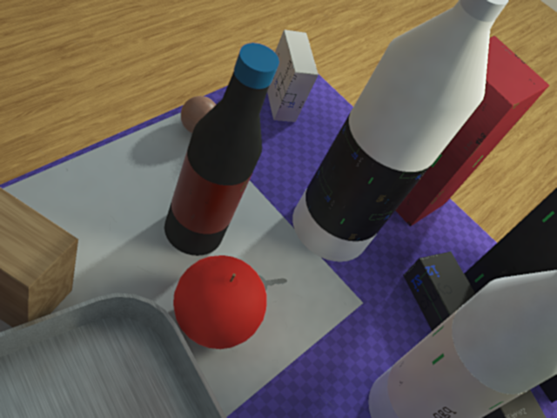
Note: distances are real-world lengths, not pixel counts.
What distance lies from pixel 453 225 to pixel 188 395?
0.386m

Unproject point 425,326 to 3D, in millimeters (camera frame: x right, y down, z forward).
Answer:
(152, 121, 659)

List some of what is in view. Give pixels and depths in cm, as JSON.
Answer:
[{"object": "box", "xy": [291, 77], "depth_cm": 71.3}]

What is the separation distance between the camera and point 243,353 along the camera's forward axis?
577 millimetres

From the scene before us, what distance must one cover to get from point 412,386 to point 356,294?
14.9 centimetres

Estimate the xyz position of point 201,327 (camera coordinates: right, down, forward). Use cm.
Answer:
(-6.3, 9.8, 52.3)

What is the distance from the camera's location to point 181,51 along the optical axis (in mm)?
2203

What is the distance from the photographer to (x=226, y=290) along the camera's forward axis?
1.718 ft

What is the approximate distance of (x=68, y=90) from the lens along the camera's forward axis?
1945 mm

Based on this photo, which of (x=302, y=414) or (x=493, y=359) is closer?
(x=493, y=359)

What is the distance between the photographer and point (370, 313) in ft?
2.122

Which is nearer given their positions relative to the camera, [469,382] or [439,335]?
[469,382]

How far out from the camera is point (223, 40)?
230.7cm

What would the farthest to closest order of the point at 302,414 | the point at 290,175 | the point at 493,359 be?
the point at 290,175 → the point at 302,414 → the point at 493,359

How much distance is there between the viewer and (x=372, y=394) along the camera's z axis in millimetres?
587

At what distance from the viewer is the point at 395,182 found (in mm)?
566

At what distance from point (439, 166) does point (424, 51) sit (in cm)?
20.7

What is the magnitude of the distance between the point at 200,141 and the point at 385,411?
0.284m
